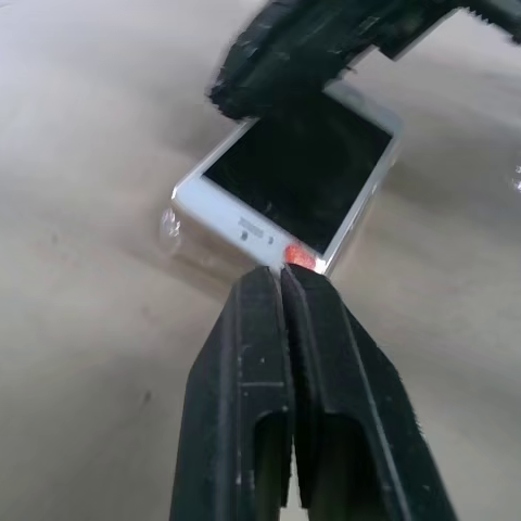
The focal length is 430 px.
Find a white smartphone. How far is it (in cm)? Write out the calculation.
Position in the image: (287, 185)
Endpoints: (235, 130), (361, 210)
Apparent size = √((361 − 235)² + (210 − 130)²) = 149 px
Real size ≈ 5.6 cm
Depth = focal length × real size / apparent size = 430 × 5.6 / 149 = 16.2 cm
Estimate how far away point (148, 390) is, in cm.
10.5
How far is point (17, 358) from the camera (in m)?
0.106
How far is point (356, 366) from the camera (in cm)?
6.3
